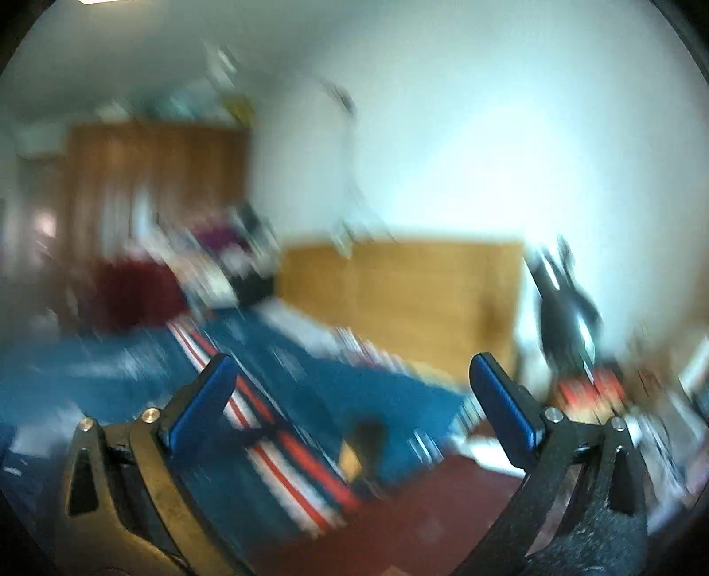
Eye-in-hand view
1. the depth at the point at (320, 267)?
~1.402 meters
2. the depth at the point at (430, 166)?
~0.963 meters
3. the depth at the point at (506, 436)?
~0.075 meters
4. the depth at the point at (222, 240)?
~1.881 meters
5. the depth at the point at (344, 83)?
~1.253 meters
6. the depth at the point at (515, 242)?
~0.724 meters
